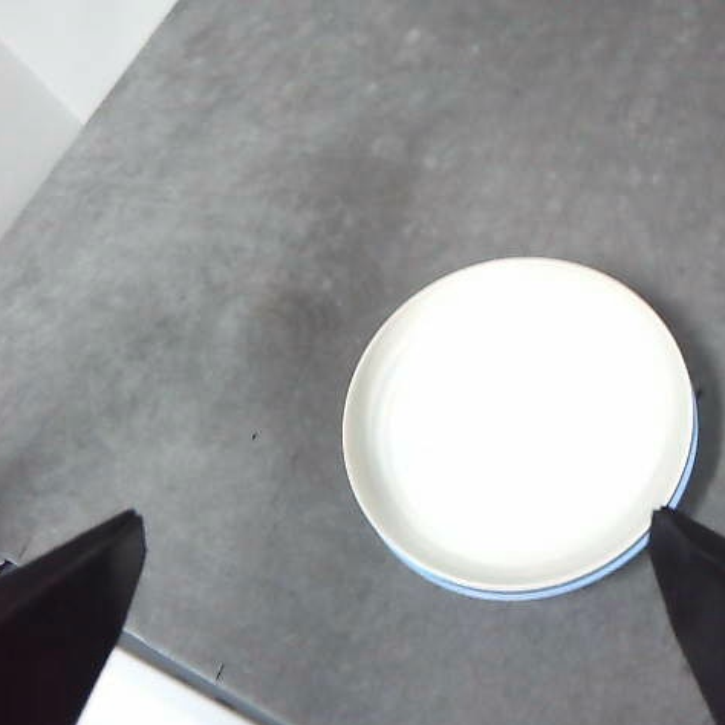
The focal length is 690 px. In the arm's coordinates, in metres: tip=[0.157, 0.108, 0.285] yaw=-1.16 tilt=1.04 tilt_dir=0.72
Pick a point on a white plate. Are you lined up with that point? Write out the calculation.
White plate: pixel (513, 412)
Going straight down, the gripper lands at: (654, 723)
Gap right in the picture: about -0.048 m
Gap up in the picture: about 0.173 m
Picture right, in the arm's axes = (cos(yaw), sin(yaw)) = (cos(-1.16), sin(-1.16)) = (0.399, -0.917)
Picture up, in the arm's axes = (-sin(yaw), cos(yaw)) = (0.917, 0.399)
Move = gap right * picture right + gap up * picture up = -0.048 * (0.399, -0.917) + 0.173 * (0.917, 0.399) = (0.139, 0.113) m
Goal = tip + move = (0.157, 0.108) + (0.139, 0.113) = (0.296, 0.221) m
Distance to move = sqrt(0.139^2 + 0.113^2) = 0.179 m
Lined up (within 0.02 m)? 0.179 >= 0.02, so no
